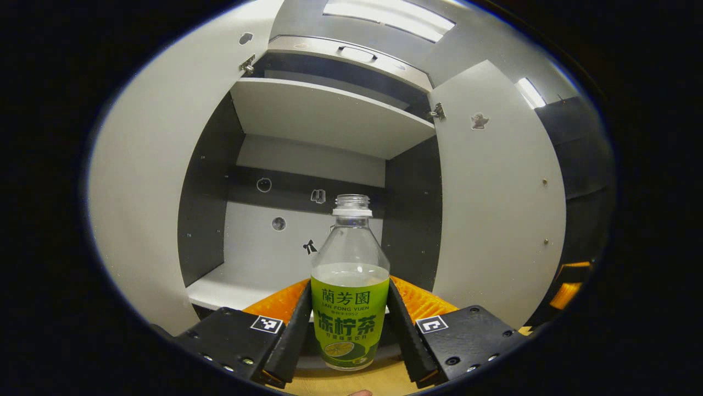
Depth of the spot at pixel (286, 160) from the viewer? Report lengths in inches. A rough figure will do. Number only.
18
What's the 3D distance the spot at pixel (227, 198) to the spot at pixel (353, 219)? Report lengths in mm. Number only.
430
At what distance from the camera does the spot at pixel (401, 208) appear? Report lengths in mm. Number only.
488
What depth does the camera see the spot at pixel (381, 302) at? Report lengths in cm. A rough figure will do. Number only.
11
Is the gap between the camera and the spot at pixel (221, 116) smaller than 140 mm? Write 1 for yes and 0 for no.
0
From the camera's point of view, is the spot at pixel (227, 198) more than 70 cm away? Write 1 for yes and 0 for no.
0
